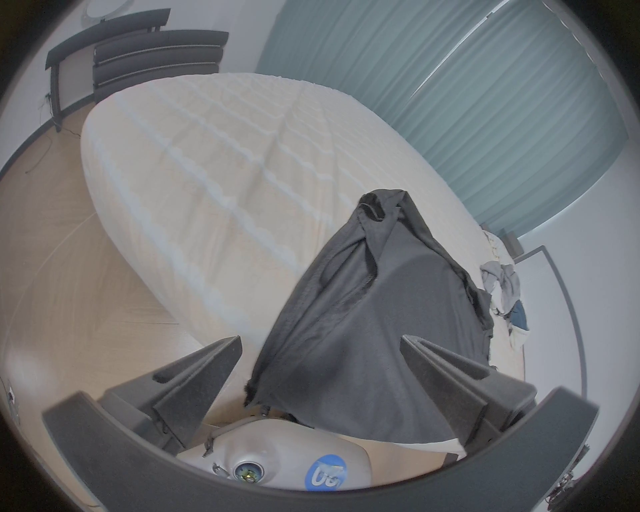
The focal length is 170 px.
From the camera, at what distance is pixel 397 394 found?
0.157 m

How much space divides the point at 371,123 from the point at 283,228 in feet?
2.739

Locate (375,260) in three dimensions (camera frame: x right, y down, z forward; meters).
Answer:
(0.075, 0.006, 0.224)

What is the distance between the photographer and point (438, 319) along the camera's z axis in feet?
0.805

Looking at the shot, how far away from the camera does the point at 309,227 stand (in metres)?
0.204

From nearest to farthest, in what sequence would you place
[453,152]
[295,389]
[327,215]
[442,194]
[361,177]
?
[295,389], [327,215], [361,177], [442,194], [453,152]

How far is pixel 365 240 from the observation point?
231 mm

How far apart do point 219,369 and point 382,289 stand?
0.631ft

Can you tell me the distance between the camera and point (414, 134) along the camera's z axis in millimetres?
1180

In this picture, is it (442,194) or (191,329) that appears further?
(442,194)

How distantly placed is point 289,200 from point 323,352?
0.569 ft

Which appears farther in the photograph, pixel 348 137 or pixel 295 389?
pixel 348 137

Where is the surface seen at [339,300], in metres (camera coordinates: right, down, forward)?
(0.021, 0.045, 0.174)

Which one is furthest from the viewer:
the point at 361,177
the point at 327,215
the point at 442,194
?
the point at 442,194

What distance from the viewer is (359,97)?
115.4cm

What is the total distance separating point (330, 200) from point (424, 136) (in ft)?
5.157

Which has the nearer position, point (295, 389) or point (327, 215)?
point (295, 389)

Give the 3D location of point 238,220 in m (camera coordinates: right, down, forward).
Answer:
(-0.082, -0.036, 0.163)

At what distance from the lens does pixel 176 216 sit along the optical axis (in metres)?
0.134

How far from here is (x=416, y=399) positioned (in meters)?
0.164

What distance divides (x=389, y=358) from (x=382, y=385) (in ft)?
0.103

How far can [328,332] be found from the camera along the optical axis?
0.154 metres

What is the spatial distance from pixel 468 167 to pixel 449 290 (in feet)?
5.058
